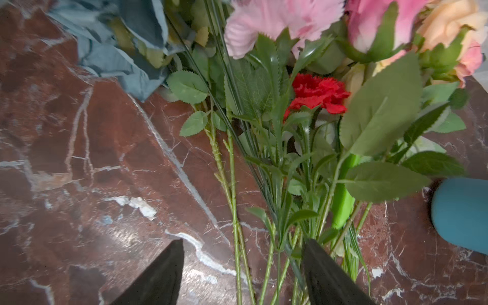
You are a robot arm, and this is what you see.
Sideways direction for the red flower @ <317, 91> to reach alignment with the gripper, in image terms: left.
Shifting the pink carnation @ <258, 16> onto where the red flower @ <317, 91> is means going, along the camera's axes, 48 mm right, 28 mm down and 34 mm forward.
